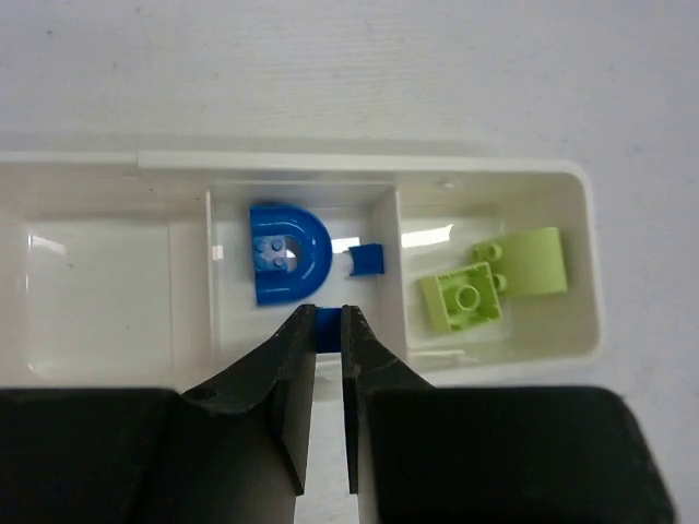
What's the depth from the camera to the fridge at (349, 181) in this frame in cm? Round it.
Fridge not visible

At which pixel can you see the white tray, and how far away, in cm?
(360, 161), 18cm

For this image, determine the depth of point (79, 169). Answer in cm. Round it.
16cm

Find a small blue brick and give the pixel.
(328, 325)

